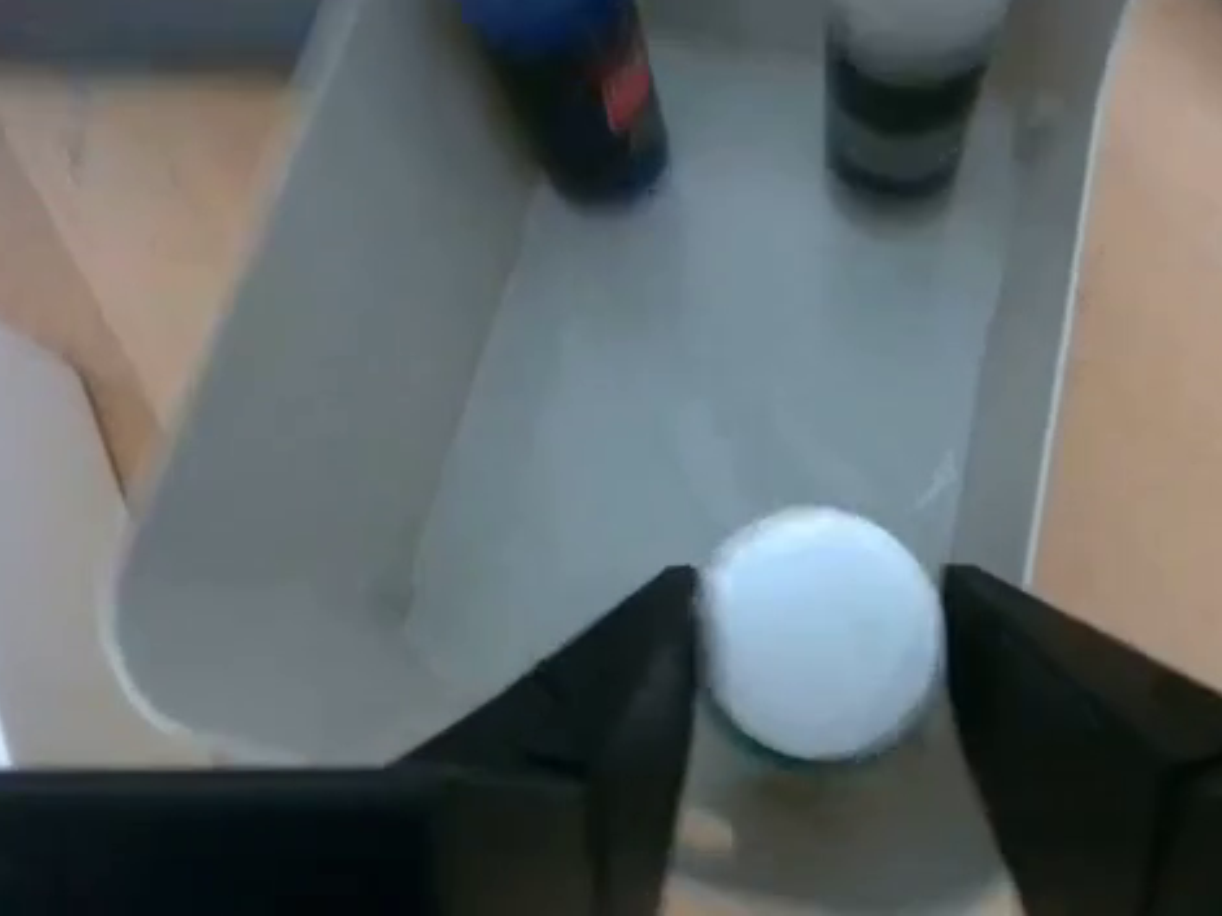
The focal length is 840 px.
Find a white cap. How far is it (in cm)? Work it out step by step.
Position in the image: (821, 595)
Edge pixels: (823, 509), (823, 759)
Apparent size = 759 - 509 = 250 px
Real size: about 2.7 cm
Depth = focal length * real size / apparent size = 840 * 2.7 / 250 = 9.1 cm
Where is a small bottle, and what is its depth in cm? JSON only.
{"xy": [561, 37], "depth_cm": 15.3}
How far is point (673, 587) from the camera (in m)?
0.095
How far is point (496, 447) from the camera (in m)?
0.208
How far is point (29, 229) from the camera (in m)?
0.237
